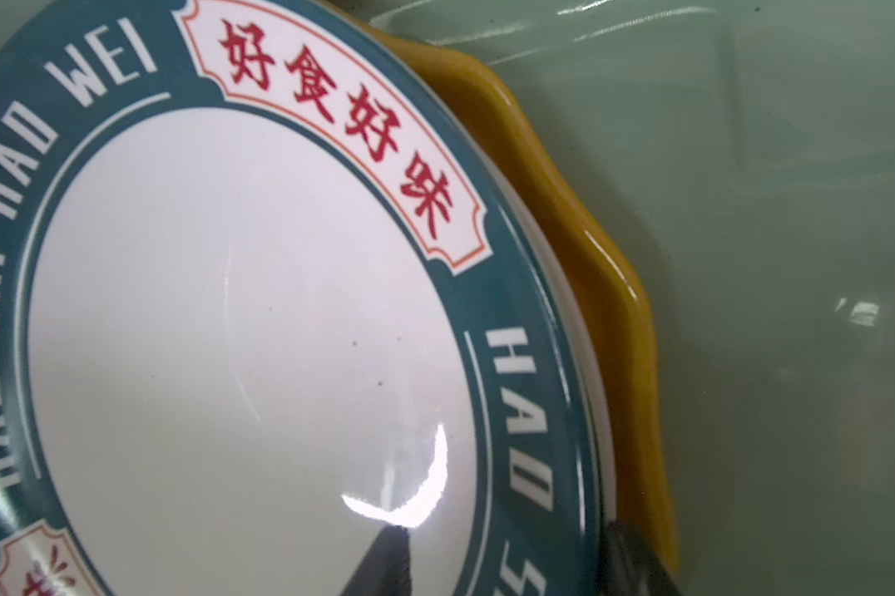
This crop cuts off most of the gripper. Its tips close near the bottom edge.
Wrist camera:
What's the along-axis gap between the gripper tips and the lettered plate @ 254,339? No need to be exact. around 4cm
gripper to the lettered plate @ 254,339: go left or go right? left
